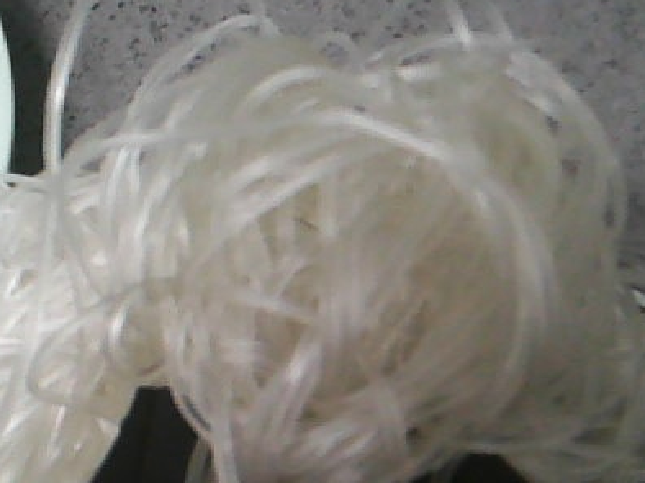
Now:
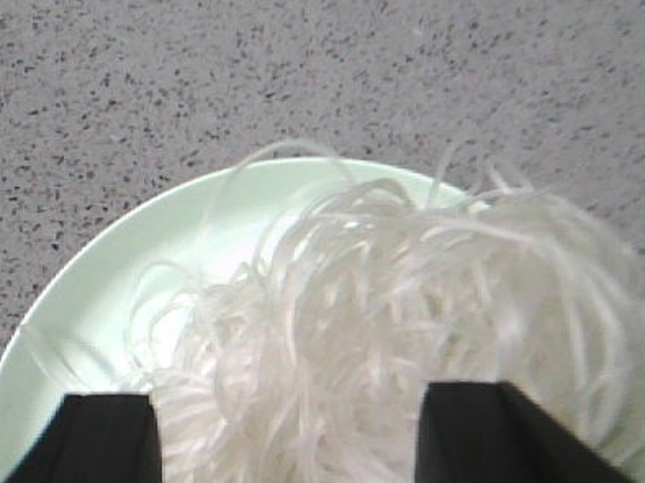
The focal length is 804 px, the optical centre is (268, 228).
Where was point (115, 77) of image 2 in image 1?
out of view
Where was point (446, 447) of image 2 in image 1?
on the gripper
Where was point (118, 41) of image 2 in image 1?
out of view
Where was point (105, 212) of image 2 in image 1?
out of view
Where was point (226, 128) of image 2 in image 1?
out of view
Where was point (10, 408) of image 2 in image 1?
out of view
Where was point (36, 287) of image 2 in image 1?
out of view
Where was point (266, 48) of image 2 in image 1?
out of view
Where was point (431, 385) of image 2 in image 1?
on the gripper
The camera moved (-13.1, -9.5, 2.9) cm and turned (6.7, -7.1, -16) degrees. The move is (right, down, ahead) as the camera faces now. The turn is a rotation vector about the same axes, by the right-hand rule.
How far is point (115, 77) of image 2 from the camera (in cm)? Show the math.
Match in image 1: out of view, so can't triangulate
Estimated depth ≈ 29.7 cm
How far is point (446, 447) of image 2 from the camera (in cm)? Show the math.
Match in image 1: it moves with the camera, so can't triangulate
Estimated depth ≈ 9.9 cm
